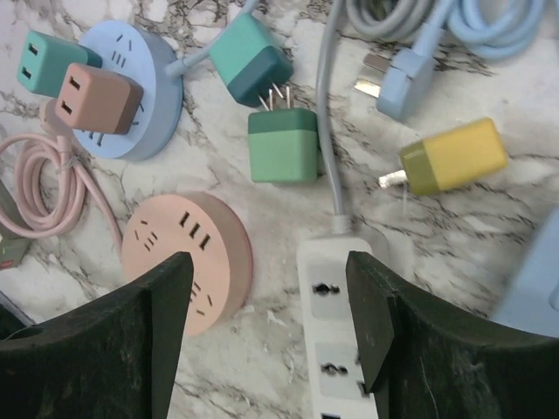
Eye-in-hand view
Give an estimate of the distance between the loose green plug seen at [283, 144] and the white power strip seen at [329, 349]. Round it. Reply in plain English.
The straight-line distance between the loose green plug seen at [283, 144] and the white power strip seen at [329, 349] is 0.13m.

please estimate depth for point [398, 223]
Round it. Reply in plain English.
Along the camera's viewing axis, point [398, 223] is 0.23m out.

Which one is deeper in the image, point [539, 169] or the white power strip seen at [329, 349]? Reply in plain English.
Measured from the camera, the farther of the white power strip seen at [329, 349] and point [539, 169] is the white power strip seen at [329, 349].

the depth at point [83, 55]? Round it. Reply in plain English.
The camera's distance to point [83, 55] comes out to 0.29m.

What's the distance between point [319, 117] and point [503, 282]? Round it. Reply in plain English.
The distance of point [319, 117] from point [503, 282] is about 0.15m.

is the camera less than 0.13m away from the loose green plug seen at [283, 144]
no

Checking: how far is point [503, 282] from my camera right now? Round it. Reply in plain English.
The distance from the camera to point [503, 282] is 0.21m.

